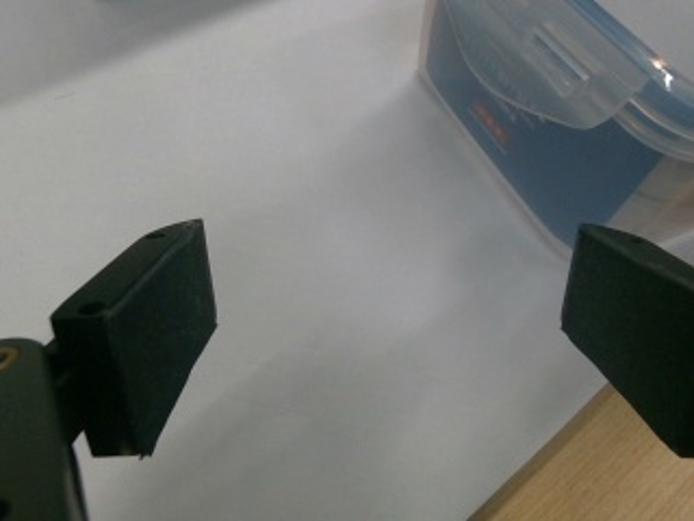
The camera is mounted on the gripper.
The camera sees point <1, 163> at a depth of 169 mm.
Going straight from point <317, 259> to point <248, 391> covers 45 mm.
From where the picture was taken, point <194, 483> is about 117 mm away.
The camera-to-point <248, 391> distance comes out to 128 mm.
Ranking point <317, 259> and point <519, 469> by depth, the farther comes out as point <317, 259>.
